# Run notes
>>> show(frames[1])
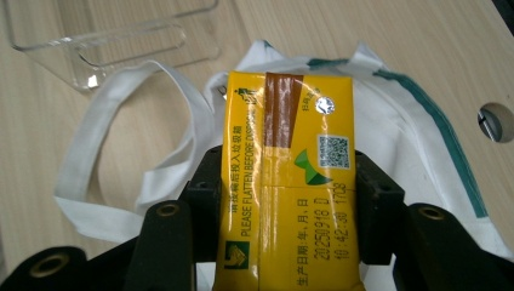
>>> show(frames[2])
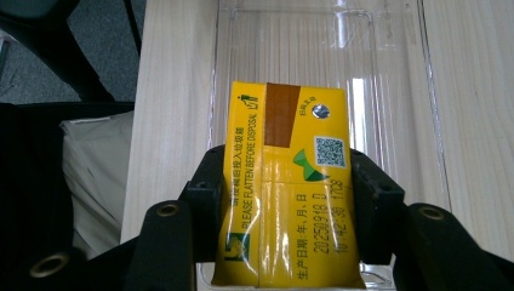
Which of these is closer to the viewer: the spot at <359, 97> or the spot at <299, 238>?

spot at <299, 238>

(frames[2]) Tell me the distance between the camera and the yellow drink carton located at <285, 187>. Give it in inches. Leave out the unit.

3.2

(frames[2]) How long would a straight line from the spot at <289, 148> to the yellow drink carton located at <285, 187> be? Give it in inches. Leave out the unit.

0.5

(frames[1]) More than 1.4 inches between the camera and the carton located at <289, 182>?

yes

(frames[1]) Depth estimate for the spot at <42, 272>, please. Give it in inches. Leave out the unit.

2.0

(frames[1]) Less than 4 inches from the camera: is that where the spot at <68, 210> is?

no

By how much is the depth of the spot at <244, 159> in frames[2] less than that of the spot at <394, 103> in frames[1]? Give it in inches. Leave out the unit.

6.2

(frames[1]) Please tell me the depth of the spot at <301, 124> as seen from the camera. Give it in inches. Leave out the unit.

3.3

